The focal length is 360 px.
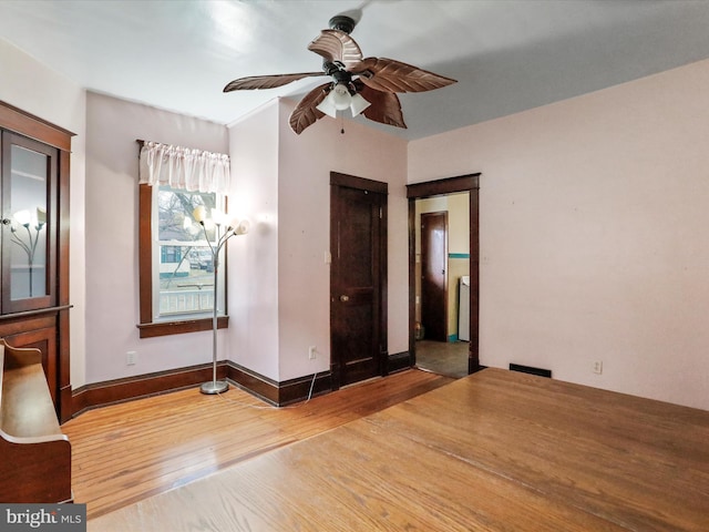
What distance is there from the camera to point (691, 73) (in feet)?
8.78

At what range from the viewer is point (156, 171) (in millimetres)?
3422

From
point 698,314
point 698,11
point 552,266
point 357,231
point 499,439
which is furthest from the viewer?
point 357,231

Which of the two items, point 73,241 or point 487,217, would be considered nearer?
point 73,241

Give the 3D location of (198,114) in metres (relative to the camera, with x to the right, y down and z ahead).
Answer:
(-1.58, -1.53, 3.64)

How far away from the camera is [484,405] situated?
1.35 metres

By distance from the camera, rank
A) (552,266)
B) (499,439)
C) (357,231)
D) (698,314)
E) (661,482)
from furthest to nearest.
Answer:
(357,231) > (552,266) > (698,314) > (499,439) > (661,482)

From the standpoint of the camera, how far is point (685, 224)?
271cm

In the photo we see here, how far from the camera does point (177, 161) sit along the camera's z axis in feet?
11.6

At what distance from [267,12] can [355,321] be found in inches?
111

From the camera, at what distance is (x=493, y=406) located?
134 centimetres

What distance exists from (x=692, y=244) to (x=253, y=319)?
146 inches

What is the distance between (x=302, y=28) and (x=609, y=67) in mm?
2295

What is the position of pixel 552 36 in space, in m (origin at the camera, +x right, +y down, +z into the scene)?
(1.28, -1.49, 2.33)

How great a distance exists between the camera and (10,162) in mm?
2406

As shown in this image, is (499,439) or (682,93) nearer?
(499,439)

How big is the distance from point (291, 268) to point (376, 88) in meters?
1.82

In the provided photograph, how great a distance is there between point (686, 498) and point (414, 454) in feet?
1.98

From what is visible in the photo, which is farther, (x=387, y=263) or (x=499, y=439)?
(x=387, y=263)

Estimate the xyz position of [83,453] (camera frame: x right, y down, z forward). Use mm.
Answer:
(-1811, 1256, 2404)

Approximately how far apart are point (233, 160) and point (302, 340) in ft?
6.86

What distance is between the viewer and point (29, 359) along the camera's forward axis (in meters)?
2.31

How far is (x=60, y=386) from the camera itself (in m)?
2.80
